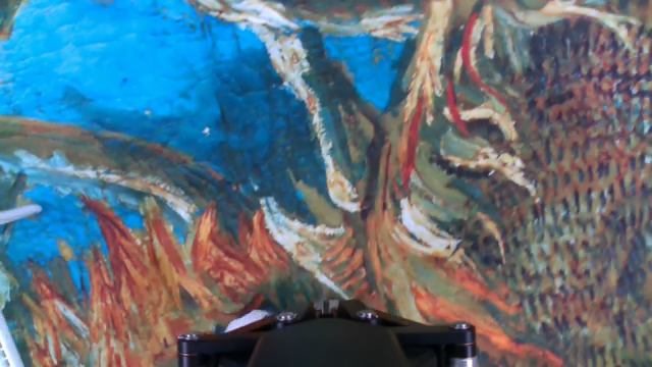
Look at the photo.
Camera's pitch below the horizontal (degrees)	84°
